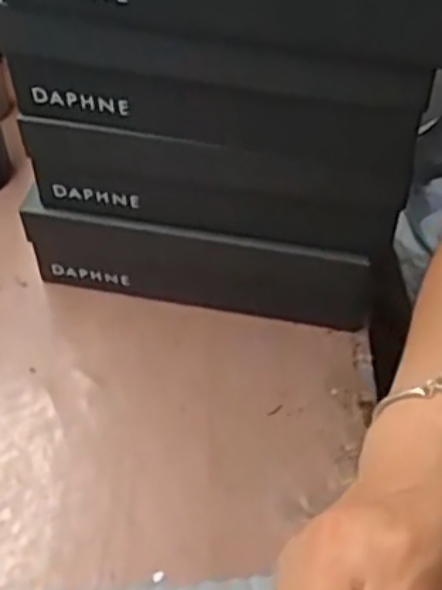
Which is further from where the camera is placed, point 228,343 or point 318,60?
point 228,343

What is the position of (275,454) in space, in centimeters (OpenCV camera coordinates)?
(4.4, 12.8, 66.6)

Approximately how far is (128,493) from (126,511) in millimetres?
16

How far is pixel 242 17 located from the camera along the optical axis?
1.697 ft

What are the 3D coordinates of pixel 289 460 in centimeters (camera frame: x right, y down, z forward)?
(5.5, 13.2, 66.1)

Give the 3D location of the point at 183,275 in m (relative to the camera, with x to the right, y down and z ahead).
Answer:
(-0.033, -0.017, 0.735)

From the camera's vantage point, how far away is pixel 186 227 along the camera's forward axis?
69.5cm

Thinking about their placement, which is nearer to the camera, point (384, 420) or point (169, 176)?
point (384, 420)

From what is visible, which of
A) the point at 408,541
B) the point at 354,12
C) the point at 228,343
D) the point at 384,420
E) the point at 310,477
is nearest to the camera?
the point at 408,541

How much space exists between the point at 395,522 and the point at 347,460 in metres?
0.412

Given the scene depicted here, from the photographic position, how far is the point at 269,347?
0.735m

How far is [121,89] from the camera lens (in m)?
0.594

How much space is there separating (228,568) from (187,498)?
62 millimetres

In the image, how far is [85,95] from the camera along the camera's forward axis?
23.77 inches

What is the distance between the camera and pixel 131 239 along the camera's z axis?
71.7 cm

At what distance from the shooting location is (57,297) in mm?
777

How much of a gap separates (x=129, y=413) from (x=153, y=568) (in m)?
0.137

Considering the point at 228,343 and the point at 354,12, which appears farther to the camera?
the point at 228,343

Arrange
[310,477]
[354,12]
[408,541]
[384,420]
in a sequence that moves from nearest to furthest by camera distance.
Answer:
[408,541]
[384,420]
[354,12]
[310,477]

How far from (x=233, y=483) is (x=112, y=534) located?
0.100 m

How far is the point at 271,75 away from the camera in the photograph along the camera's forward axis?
540 mm

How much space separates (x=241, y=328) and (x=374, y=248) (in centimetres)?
15.0

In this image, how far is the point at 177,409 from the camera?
2.296 feet
